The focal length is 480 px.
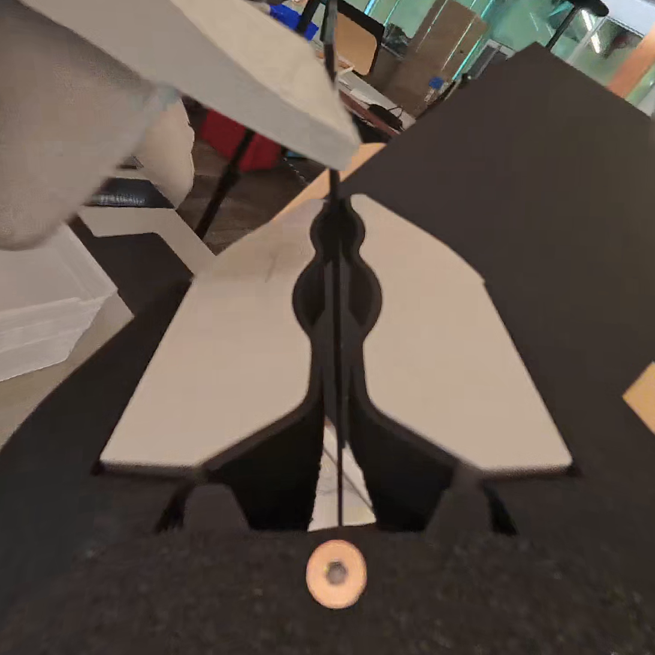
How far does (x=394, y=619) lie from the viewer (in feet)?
0.170

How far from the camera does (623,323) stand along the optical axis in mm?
377

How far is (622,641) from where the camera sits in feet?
0.165

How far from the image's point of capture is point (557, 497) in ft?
0.210

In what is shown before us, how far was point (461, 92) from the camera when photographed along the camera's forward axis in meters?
0.457

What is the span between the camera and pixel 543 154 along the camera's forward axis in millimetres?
431

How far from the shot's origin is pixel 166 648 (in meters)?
0.051

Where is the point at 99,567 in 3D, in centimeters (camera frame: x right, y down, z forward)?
(-2.3, 2.3, 5.6)

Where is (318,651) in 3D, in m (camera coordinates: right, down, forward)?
(0.000, 0.028, 0.050)

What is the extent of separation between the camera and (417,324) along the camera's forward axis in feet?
0.281

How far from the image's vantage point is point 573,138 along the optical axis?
436 mm

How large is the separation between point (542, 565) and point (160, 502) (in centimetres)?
4.4

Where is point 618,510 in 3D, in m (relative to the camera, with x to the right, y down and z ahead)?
(0.036, 0.021, 0.063)
